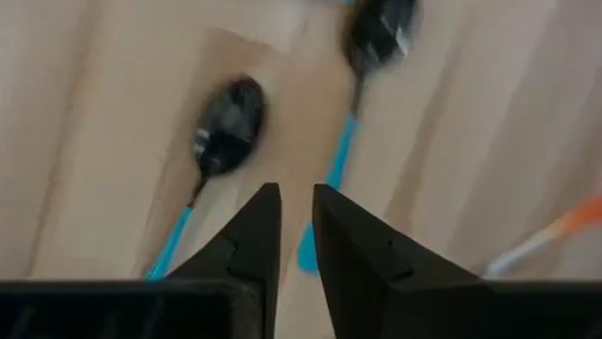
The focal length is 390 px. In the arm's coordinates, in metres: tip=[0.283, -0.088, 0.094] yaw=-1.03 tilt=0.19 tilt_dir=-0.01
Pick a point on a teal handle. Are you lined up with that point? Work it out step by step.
Teal handle: at (177, 231)
Going straight down, the gripper lands at: (262, 133)
Error right in the picture ≈ -0.048 m
Error up in the picture ≈ -0.056 m
Picture right, in the arm's axes = (cos(yaw), sin(yaw)) = (cos(-1.03), sin(-1.03)) = (0.515, -0.857)
Picture up, in the arm's axes = (-sin(yaw), cos(yaw)) = (0.857, 0.515)
Move = error right · picture right + error up · picture up = -0.048 · (0.515, -0.857) + (-0.056) · (0.857, 0.515) = (-0.073, 0.012) m
Target = tip + move = (0.283, -0.088) + (-0.073, 0.012) = (0.210, -0.076) m
Length of the move = √((-0.073)² + 0.012²) = 0.074 m
Lined up (within 0.02 m)? 0.074 ≥ 0.02, so no
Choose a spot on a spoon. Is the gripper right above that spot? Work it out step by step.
Spoon: at (230, 122)
Going straight down, the gripper lands at: (262, 133)
Error right in the picture ≈ -0.017 m
Error up in the picture ≈ 0.007 m
Picture right, in the arm's axes = (cos(yaw), sin(yaw)) = (cos(-1.03), sin(-1.03)) = (0.515, -0.857)
Picture up, in the arm's axes = (-sin(yaw), cos(yaw)) = (0.857, 0.515)
Move = error right · picture right + error up · picture up = -0.017 · (0.515, -0.857) + 0.007 · (0.857, 0.515) = (-0.003, 0.018) m
Target = tip + move = (0.283, -0.088) + (-0.003, 0.018) = (0.280, -0.070) m
Length of the move = √((-0.003)² + 0.018²) = 0.018 m
Lined up (within 0.02 m)? 0.018 < 0.02, so yes
